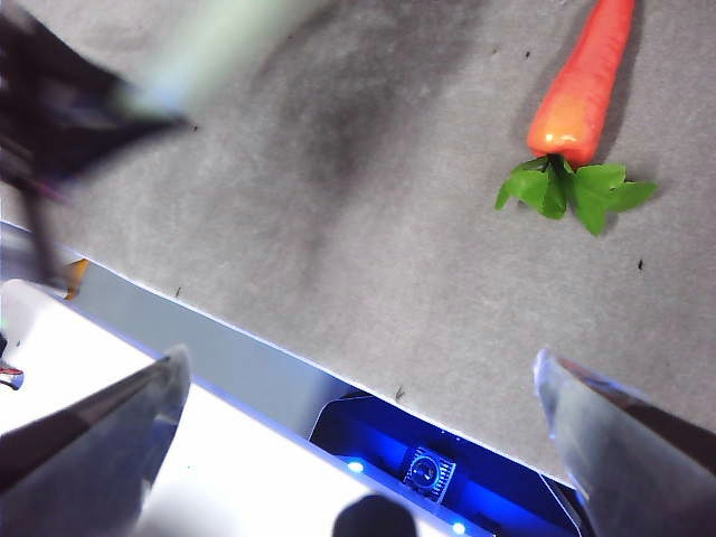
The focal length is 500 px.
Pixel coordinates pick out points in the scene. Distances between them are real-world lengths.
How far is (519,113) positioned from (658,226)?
0.383ft

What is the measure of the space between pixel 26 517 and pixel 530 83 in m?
0.358

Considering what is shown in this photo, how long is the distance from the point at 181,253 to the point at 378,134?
0.204 m

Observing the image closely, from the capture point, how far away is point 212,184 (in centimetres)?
45.5

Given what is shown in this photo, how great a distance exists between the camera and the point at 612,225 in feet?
0.989

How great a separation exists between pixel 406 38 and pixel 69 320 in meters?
0.406

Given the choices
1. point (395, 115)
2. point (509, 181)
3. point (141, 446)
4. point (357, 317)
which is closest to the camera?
point (141, 446)

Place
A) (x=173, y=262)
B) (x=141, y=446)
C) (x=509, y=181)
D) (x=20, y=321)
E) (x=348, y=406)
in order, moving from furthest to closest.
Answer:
(x=348, y=406) > (x=20, y=321) > (x=173, y=262) > (x=509, y=181) > (x=141, y=446)

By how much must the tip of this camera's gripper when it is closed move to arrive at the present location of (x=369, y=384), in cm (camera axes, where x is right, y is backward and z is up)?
(0.2, -20.8, -5.4)

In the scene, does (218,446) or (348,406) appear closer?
(218,446)

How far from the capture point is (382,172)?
1.251ft

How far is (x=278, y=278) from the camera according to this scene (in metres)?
0.398

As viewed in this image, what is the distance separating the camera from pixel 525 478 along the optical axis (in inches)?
34.26

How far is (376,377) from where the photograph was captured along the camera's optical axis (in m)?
0.341

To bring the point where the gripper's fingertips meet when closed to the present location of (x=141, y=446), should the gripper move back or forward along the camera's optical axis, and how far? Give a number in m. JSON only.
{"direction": "back", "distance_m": 0.028}

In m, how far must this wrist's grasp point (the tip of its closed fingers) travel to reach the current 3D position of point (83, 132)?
0.196

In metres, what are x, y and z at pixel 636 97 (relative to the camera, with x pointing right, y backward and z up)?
(0.167, -0.314, 0.105)

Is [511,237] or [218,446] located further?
[218,446]

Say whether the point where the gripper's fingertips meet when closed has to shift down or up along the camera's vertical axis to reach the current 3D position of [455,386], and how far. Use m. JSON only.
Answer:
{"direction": "down", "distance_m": 0.049}

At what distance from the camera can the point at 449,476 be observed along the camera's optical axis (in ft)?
2.885

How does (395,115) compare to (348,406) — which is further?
(348,406)

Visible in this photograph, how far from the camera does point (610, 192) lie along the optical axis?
277 millimetres

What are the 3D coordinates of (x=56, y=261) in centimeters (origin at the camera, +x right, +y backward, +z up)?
(-16.1, -26.3, 0.3)

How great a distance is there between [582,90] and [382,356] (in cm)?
20.7

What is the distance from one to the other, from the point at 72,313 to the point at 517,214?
42.6 cm

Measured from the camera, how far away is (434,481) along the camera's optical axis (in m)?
0.875

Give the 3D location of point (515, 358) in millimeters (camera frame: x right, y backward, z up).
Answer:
(90, -306, -56)
